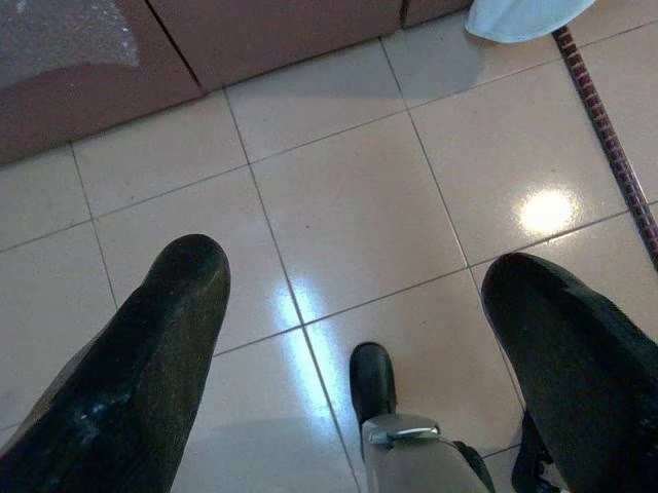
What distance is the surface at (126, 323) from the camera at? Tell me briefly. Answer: The surface at (126, 323) sits about 6.7 centimeters away.
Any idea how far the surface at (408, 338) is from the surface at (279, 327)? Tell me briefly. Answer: It's about 21.3 centimeters.
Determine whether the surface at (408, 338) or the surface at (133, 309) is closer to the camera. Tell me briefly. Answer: The surface at (133, 309) is nearer the lens.
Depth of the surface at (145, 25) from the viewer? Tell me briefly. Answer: Maybe 51.3 centimeters.
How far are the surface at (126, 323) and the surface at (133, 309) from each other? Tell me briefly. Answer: Roughly 0.4 centimeters.
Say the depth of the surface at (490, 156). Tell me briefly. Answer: The camera is 69.6 centimeters from the surface at (490, 156).
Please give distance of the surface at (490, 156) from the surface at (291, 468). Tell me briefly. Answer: approx 61.0 centimeters
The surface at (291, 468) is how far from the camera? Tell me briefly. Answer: That's 66.2 centimeters.
